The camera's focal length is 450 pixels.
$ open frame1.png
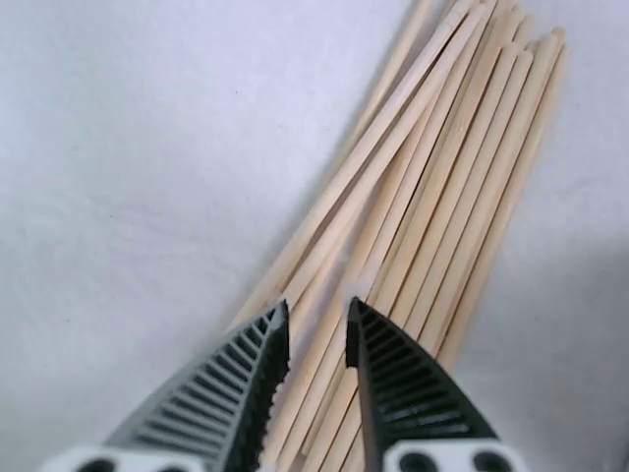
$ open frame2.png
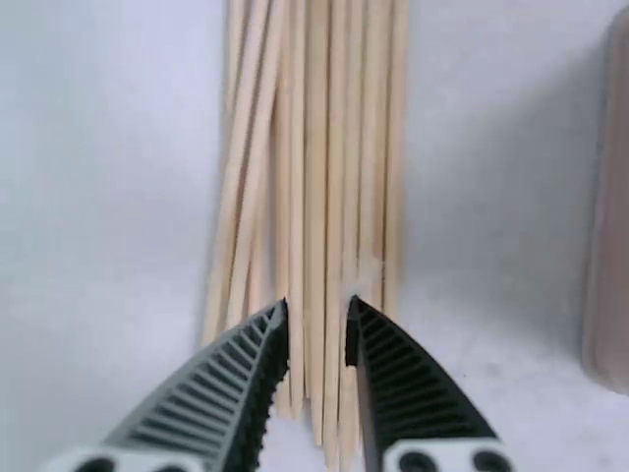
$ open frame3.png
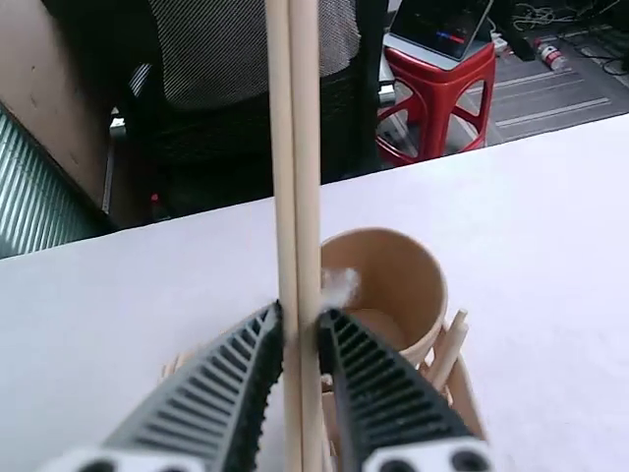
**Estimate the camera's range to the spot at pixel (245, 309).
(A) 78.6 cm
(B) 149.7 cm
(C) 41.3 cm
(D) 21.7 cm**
C

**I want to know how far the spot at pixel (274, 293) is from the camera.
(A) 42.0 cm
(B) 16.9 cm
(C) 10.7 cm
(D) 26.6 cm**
A

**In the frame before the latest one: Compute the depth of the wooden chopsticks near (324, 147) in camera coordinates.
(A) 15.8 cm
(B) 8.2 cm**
A

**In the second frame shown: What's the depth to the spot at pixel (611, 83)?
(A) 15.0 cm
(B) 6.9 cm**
A

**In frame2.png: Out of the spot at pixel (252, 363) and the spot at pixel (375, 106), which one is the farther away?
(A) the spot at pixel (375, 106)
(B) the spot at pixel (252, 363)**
A

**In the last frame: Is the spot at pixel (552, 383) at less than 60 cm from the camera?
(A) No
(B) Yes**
B

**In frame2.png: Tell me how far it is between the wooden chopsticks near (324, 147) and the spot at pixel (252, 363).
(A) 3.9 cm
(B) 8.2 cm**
B

